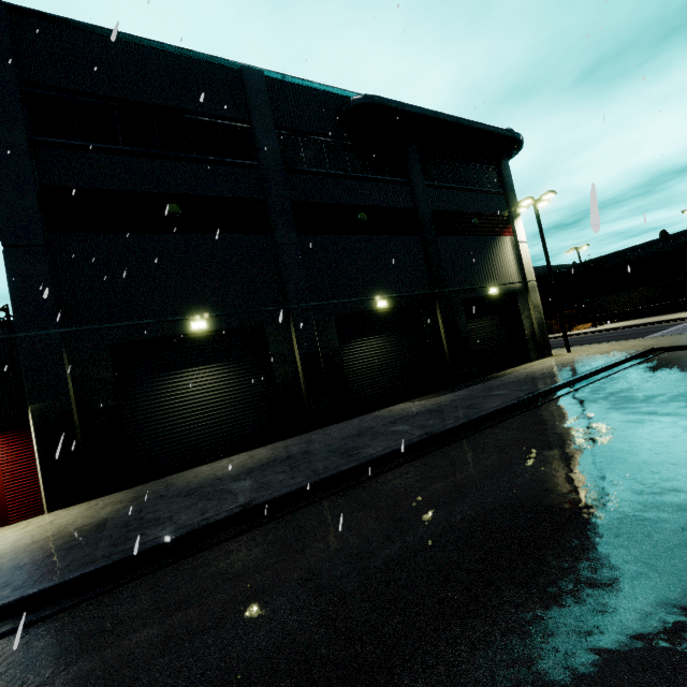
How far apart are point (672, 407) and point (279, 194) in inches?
557

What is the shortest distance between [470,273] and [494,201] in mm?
5703

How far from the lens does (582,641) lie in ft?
9.66

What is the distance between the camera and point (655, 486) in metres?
5.08

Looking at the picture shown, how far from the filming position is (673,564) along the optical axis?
358cm

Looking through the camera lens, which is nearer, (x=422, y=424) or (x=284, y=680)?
(x=284, y=680)

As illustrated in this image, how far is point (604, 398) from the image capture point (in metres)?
10.4

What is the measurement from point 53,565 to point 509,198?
2571cm

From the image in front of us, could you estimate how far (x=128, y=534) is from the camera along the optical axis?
263 inches

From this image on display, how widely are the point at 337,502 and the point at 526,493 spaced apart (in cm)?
340

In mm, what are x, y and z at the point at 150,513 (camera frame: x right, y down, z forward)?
(-4253, 3755, 7582)

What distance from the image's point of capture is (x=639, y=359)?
15.5 metres

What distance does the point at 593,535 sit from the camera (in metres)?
4.29

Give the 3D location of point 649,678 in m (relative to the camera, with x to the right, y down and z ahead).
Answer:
(2.28, 2.49, 2.55)

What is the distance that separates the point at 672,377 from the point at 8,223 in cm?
2081

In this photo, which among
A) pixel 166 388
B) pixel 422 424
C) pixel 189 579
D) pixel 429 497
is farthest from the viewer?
pixel 166 388

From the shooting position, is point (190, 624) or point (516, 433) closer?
point (190, 624)

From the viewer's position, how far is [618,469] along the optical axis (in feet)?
19.1

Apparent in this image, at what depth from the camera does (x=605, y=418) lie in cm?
860

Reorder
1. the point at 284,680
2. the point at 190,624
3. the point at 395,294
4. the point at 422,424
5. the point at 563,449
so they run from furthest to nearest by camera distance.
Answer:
the point at 395,294, the point at 422,424, the point at 563,449, the point at 190,624, the point at 284,680

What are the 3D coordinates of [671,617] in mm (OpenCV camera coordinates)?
(2858, 2391, 2994)

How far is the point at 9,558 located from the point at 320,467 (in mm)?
6271

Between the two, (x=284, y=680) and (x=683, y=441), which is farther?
(x=683, y=441)
